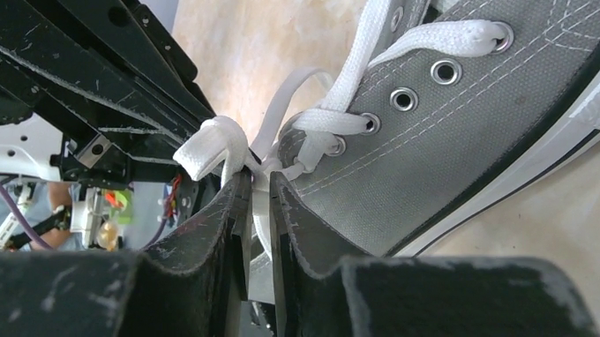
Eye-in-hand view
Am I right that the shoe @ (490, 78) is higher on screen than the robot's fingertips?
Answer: Yes.
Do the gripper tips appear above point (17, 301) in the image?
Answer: Yes.
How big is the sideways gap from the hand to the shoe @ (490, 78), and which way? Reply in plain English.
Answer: In the left-right direction, the shoe @ (490, 78) is displaced from the claw by 70 millimeters right.
